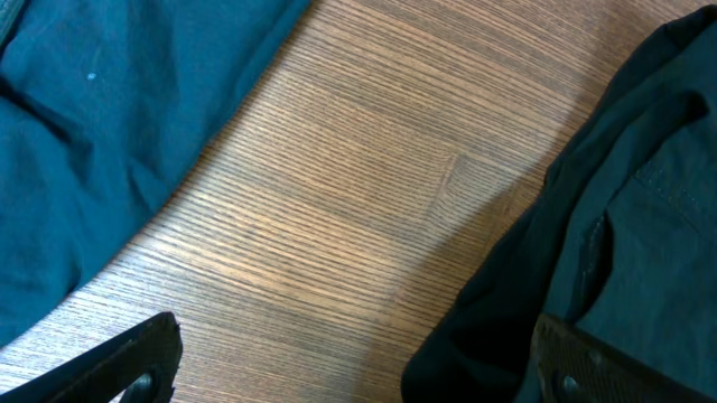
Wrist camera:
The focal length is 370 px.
**Estimate the distance between the fingertips and the dark cloth seen at (603,259). [inches]**
6.3

